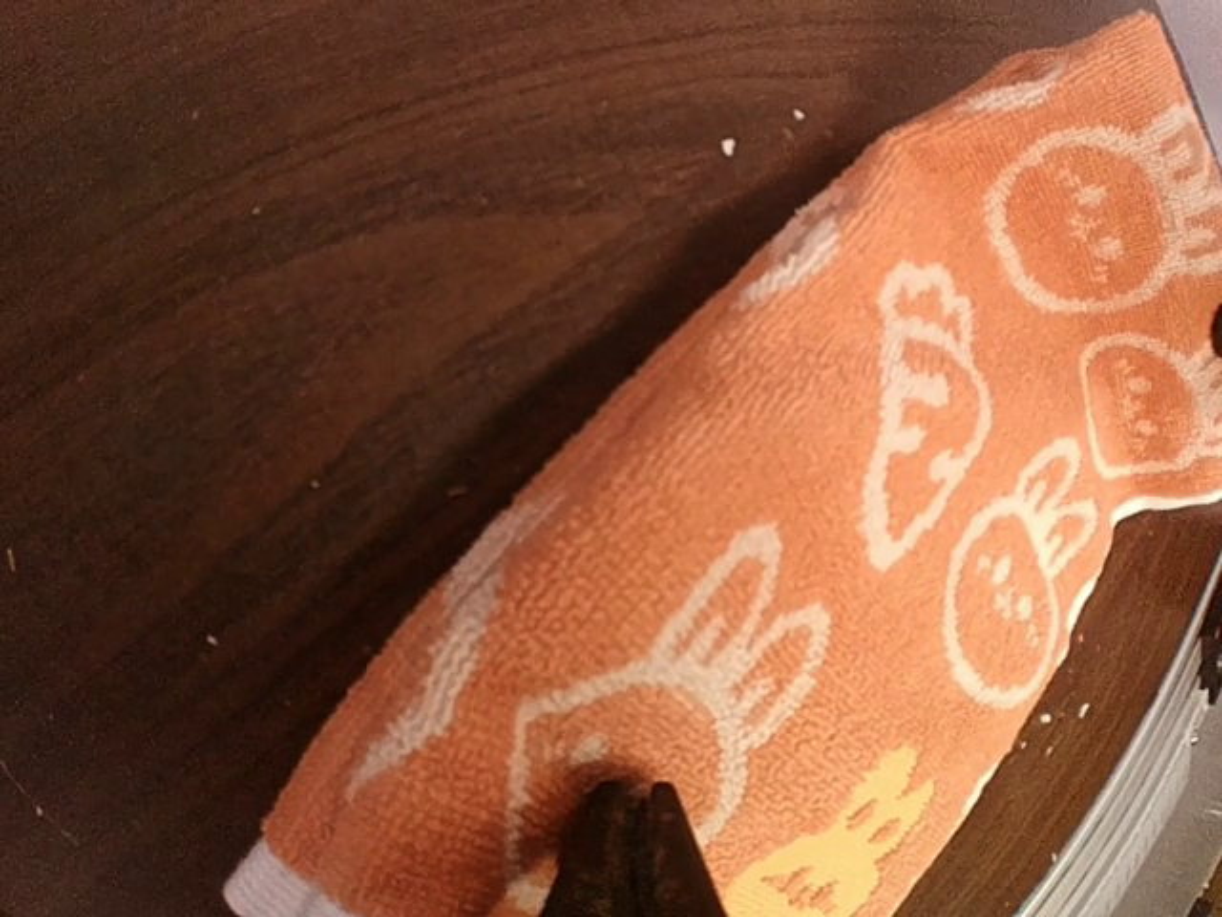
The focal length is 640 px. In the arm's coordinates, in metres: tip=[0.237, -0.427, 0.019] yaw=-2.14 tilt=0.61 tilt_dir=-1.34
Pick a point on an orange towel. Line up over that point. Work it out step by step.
Orange towel: at (791, 591)
Going straight down, the gripper lands at: (608, 786)
Error right in the picture ≈ 0.020 m
Error up in the picture ≈ 0.036 m
Picture right, in the arm's axes = (cos(yaw), sin(yaw)) = (cos(-2.14), sin(-2.14)) = (-0.539, -0.842)
Picture up, in the arm's axes = (-sin(yaw), cos(yaw)) = (0.842, -0.539)
Move = error right · picture right + error up · picture up = 0.020 · (-0.539, -0.842) + 0.036 · (0.842, -0.539) = (0.020, -0.036) m
Target = tip + move = (0.237, -0.427) + (0.020, -0.036) = (0.257, -0.463) m
Length of the move = √(0.020² + (-0.036)²) = 0.041 m
Lined up before moving (within 0.02 m)? 0.041 ≥ 0.02, so no
